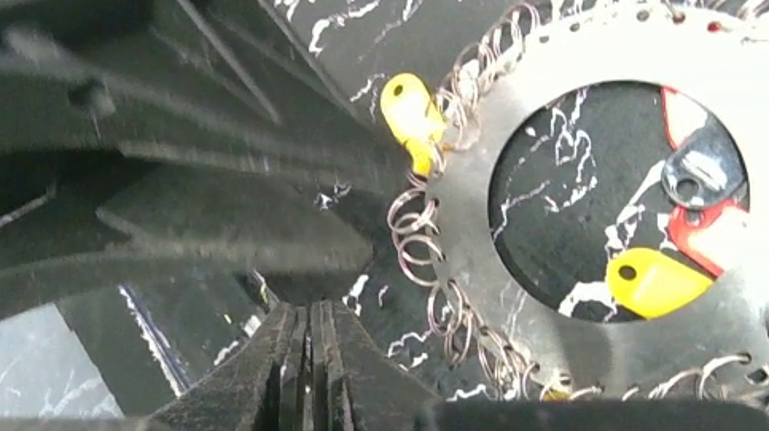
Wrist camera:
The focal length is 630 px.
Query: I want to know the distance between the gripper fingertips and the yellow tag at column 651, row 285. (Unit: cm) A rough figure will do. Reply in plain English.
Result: The gap between the jaw tips and the yellow tag at column 651, row 285 is about 14 cm.
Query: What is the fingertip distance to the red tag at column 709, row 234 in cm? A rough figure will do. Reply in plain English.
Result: Distance from the claw tips to the red tag at column 709, row 234 is estimated at 15 cm.
